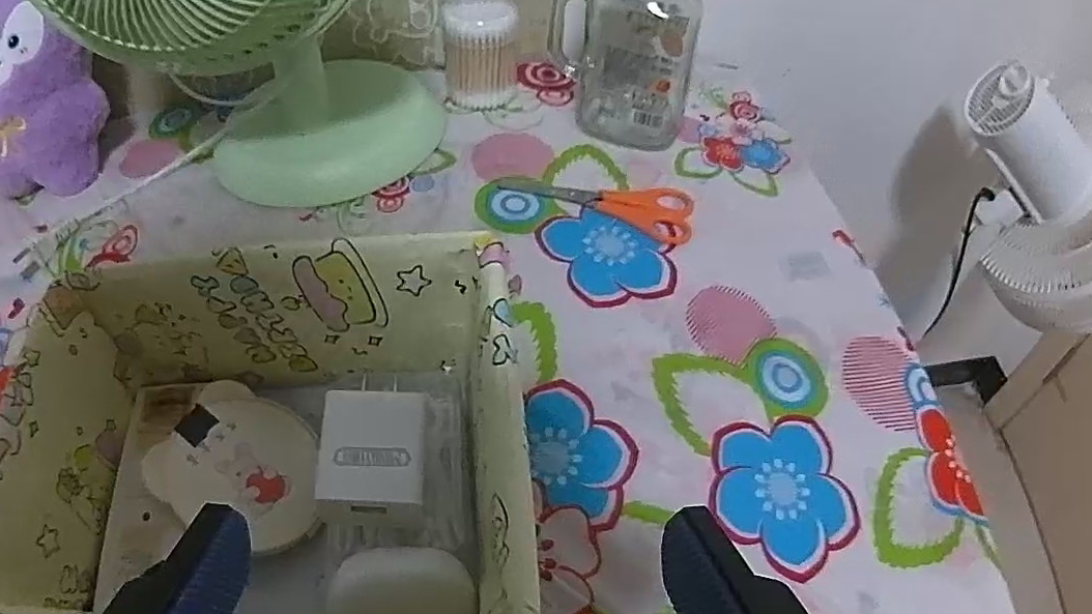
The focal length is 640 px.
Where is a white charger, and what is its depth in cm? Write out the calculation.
Location: (373, 445)
Edge pixels: (368, 524), (373, 391)
Span in the image = √((373 − 368)² + (524 − 391)²) = 133 px
True span ≈ 5.0 cm
Distance = focal length × true span / span in the image = 640 × 5.0 / 133 = 24.1 cm
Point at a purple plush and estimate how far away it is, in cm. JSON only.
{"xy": [27, 95], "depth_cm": 38.1}
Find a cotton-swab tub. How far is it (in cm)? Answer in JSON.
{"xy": [481, 51], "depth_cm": 42.8}
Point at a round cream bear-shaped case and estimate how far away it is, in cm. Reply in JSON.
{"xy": [241, 465], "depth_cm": 26.2}
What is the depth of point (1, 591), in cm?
17.6
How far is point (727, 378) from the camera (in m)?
0.31
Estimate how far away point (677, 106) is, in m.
0.39
